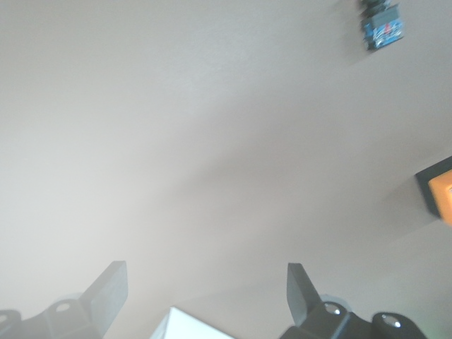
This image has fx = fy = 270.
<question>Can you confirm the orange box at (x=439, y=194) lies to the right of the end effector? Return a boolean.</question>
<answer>True</answer>
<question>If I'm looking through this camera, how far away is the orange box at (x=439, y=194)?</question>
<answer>Approx. 15.2 inches</answer>
